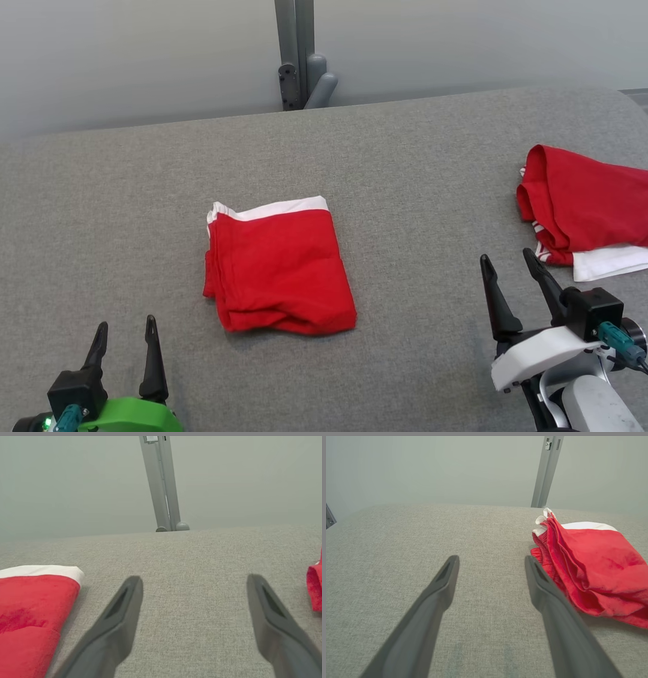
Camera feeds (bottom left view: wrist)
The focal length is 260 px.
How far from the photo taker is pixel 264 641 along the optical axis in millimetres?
83

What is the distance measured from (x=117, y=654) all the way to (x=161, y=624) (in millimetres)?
174

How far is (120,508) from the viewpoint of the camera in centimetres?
73.9

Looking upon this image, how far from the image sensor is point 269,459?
1.995 feet

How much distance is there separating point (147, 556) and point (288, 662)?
0.985 feet

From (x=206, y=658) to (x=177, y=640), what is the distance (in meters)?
0.032

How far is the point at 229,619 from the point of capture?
24.3cm

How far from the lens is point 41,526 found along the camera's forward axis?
0.815 m

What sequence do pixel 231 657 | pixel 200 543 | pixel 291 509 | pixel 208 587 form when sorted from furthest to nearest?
pixel 291 509 → pixel 200 543 → pixel 208 587 → pixel 231 657

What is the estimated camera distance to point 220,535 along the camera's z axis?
0.377 metres

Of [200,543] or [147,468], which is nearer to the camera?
[200,543]

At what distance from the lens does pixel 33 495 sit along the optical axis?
0.766m

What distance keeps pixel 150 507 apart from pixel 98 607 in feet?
1.560

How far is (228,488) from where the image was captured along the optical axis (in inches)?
25.97

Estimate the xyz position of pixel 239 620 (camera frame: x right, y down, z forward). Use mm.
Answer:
(74, 60, 241)

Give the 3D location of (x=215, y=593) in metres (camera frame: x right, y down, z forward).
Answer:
(0.059, 0.039, 0.276)

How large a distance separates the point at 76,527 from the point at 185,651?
649mm

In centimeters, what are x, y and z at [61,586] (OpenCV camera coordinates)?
(-10.1, 3.0, 27.8)

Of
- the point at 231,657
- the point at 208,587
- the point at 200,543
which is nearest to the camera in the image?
the point at 231,657

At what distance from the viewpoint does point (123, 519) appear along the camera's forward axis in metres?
0.754

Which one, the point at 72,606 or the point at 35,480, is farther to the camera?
the point at 35,480

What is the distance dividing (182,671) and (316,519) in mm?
615

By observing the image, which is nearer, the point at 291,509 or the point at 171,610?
the point at 171,610
